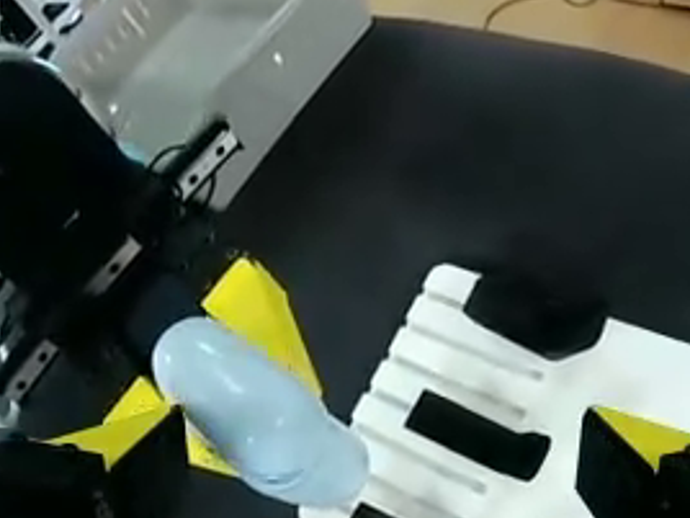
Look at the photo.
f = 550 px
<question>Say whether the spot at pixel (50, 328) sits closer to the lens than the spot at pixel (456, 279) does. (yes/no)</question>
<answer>yes</answer>
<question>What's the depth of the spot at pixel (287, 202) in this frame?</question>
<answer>37.4 cm</answer>
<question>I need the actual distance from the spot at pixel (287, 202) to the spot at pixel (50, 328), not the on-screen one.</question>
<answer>22.0 cm</answer>
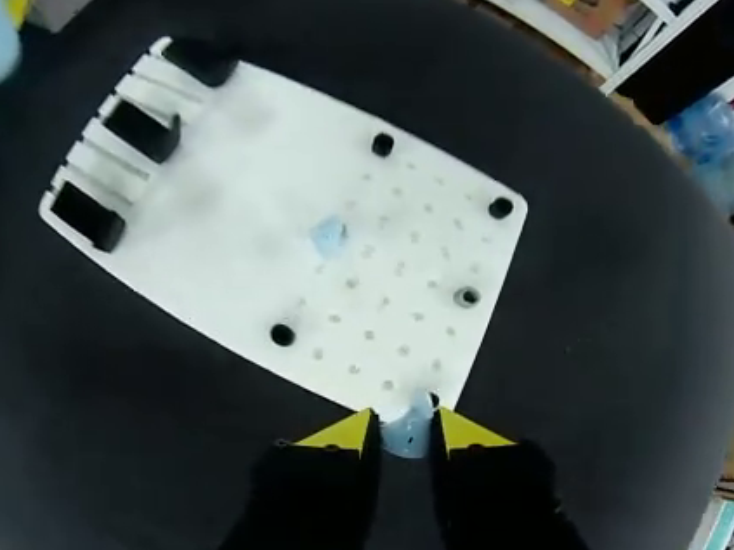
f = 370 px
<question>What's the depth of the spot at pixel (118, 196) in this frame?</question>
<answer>18.5 cm</answer>
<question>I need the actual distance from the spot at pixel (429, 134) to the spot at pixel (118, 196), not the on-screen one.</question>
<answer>20.2 cm</answer>
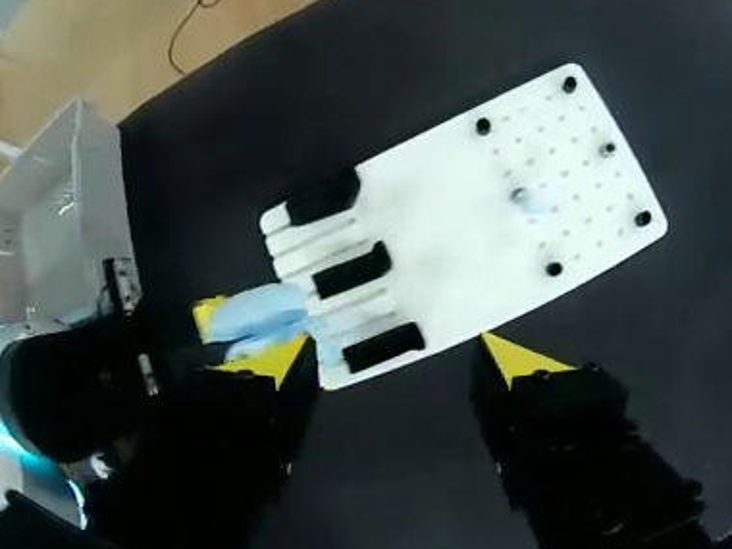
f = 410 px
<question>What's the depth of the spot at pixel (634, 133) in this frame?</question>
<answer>25.5 cm</answer>
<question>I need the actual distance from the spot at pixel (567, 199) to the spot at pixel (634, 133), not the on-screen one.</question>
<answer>8.2 cm</answer>
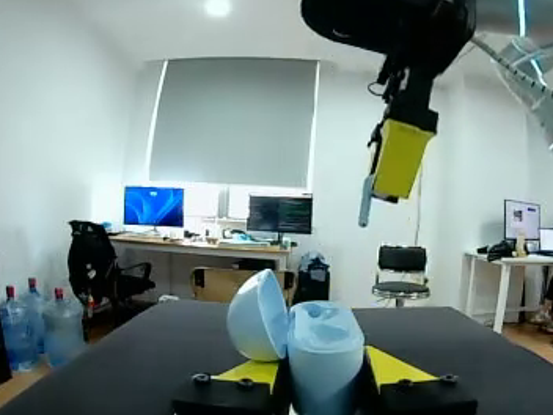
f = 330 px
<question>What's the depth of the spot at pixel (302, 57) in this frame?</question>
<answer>289.6 cm</answer>
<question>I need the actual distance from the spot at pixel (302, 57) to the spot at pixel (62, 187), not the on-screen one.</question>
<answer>235.8 cm</answer>
